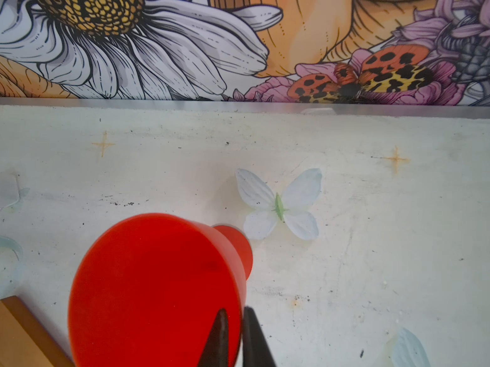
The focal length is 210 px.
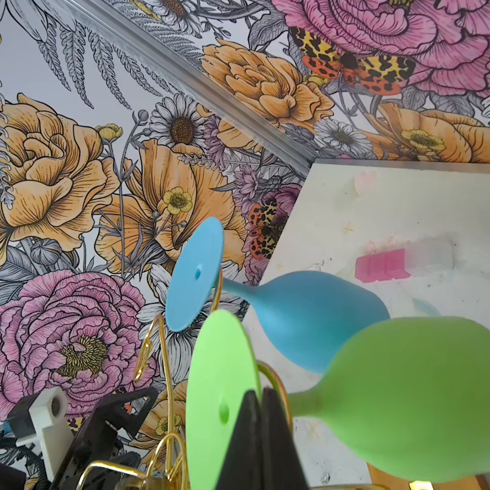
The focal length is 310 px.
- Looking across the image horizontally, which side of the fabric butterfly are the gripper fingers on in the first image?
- Left.
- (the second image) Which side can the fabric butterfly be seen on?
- Right.
